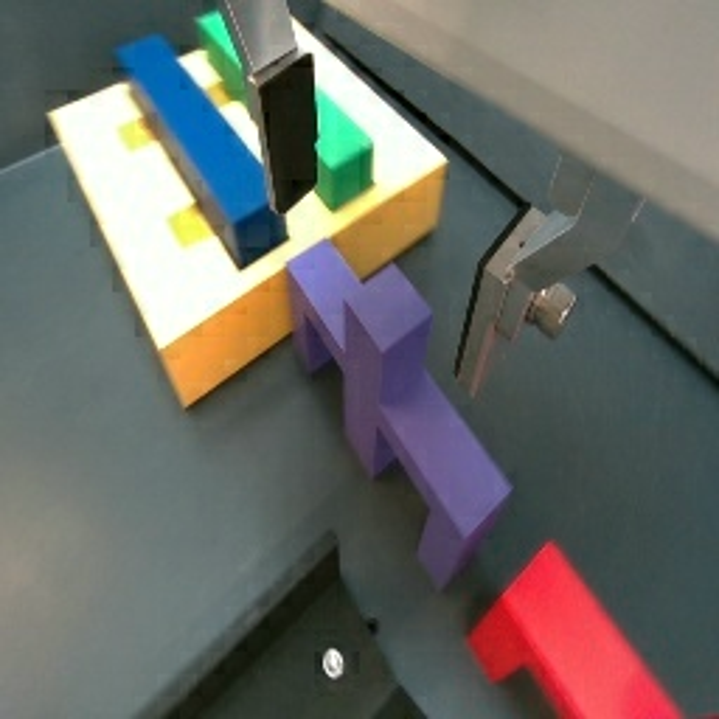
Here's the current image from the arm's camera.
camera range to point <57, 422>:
287 millimetres
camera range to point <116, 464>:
275 millimetres
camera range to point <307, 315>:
269 millimetres
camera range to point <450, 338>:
325 millimetres
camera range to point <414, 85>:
451 millimetres
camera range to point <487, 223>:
384 millimetres
